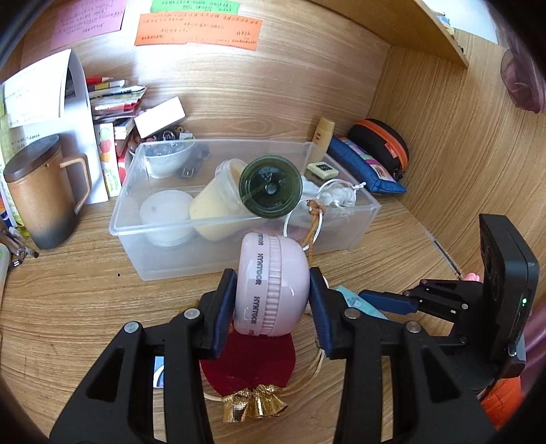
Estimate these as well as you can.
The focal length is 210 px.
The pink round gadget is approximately four centimetres in width.
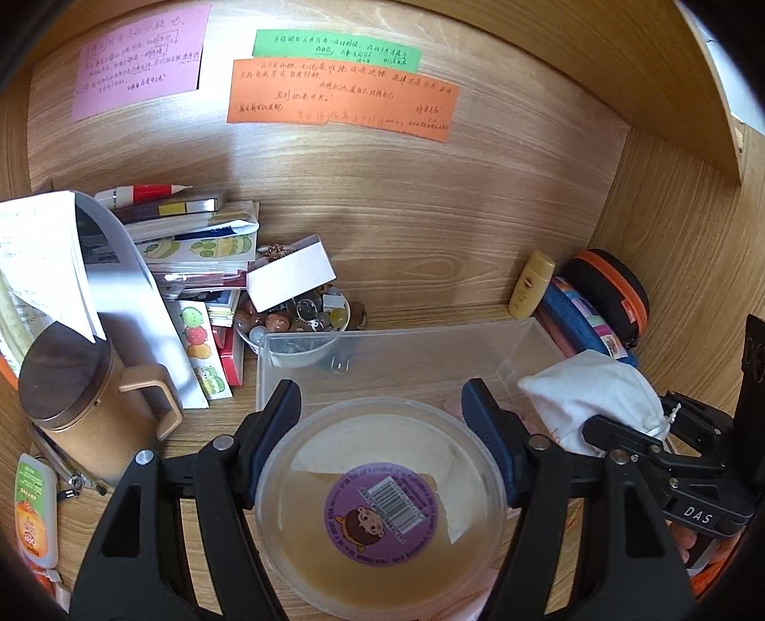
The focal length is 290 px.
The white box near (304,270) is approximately three centimetres in width.
